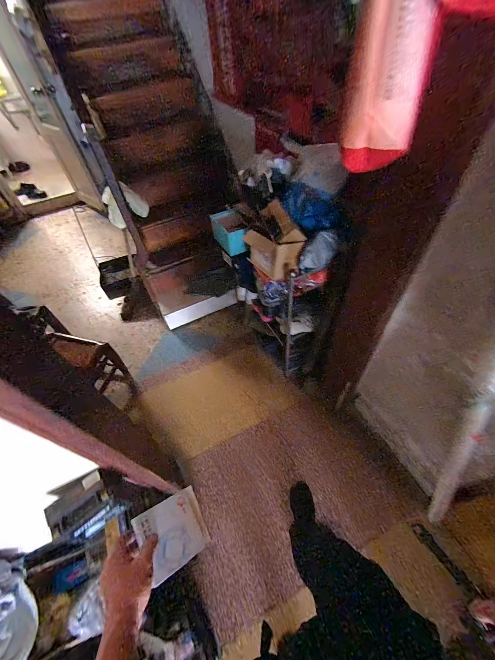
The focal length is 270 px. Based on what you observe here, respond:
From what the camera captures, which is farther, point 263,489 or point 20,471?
point 20,471

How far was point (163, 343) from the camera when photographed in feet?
5.808

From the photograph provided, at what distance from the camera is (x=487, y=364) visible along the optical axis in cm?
69.1

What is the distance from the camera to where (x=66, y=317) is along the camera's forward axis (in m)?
1.905

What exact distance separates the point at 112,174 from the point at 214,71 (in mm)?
764

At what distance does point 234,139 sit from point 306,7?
0.695m

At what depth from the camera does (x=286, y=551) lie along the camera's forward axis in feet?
3.506

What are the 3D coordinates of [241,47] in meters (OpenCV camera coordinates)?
(-0.024, -1.235, 1.188)

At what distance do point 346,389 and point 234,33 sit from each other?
5.415ft

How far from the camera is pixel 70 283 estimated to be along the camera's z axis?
216.6 centimetres

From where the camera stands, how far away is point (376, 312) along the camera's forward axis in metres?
0.993

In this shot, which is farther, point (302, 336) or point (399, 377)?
point (302, 336)

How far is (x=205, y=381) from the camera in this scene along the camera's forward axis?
5.292ft

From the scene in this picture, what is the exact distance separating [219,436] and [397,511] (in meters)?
0.821

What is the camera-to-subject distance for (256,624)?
95.8cm

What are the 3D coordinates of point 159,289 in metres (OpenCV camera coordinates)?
(-0.575, -0.267, 1.777)

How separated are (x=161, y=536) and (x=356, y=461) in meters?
1.029

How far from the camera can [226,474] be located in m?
1.263

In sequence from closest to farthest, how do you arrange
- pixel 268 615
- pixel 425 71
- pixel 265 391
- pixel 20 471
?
pixel 425 71, pixel 268 615, pixel 265 391, pixel 20 471

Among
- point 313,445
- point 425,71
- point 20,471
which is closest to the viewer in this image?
point 425,71

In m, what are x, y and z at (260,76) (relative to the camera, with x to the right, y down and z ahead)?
(0.057, -1.138, 1.221)

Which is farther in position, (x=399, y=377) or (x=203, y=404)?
(x=203, y=404)

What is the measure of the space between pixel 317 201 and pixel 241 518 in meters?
1.293
